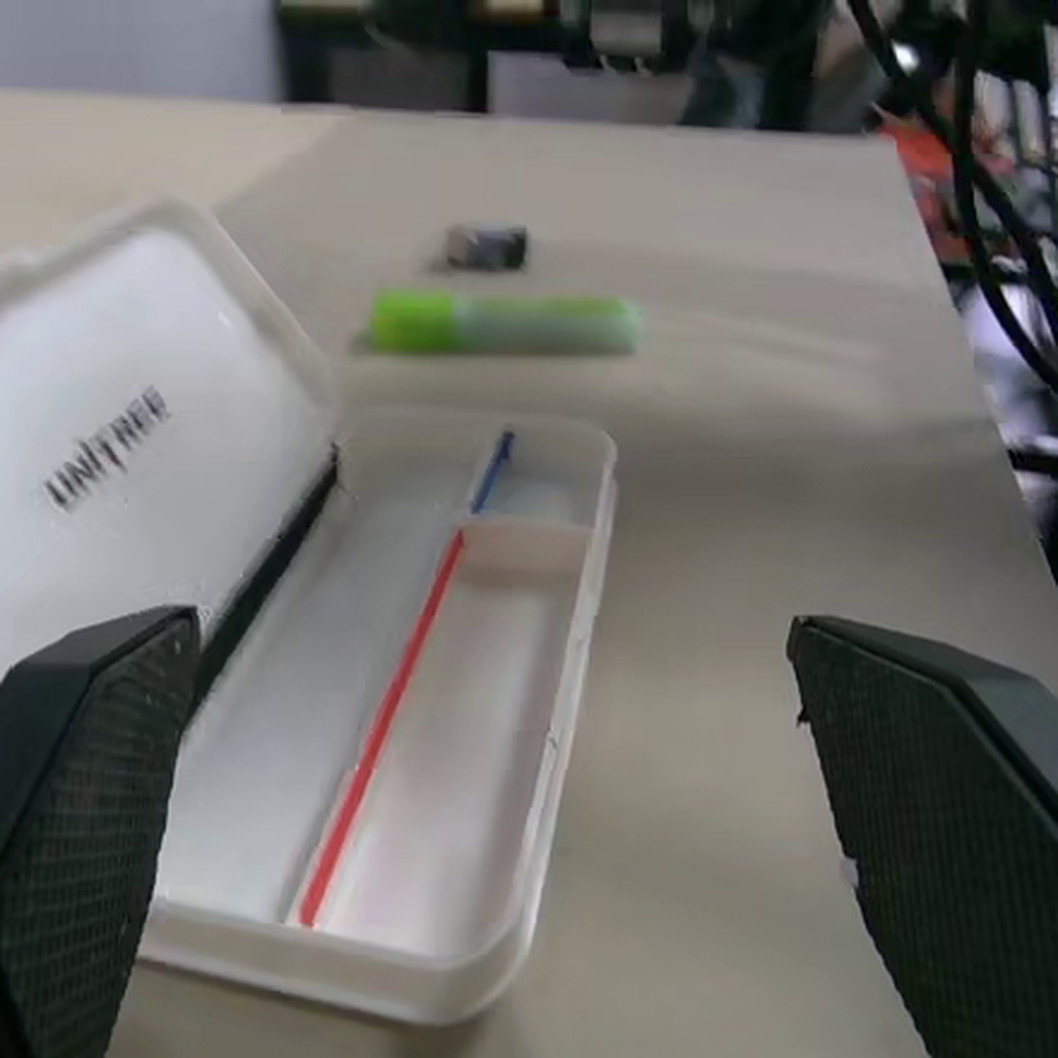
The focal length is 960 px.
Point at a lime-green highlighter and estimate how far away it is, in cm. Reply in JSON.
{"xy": [503, 323], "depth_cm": 38.3}
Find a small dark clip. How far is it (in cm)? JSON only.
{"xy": [486, 246], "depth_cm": 46.1}
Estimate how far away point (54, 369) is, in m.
0.224
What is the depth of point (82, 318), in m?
0.236
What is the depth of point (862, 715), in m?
0.087
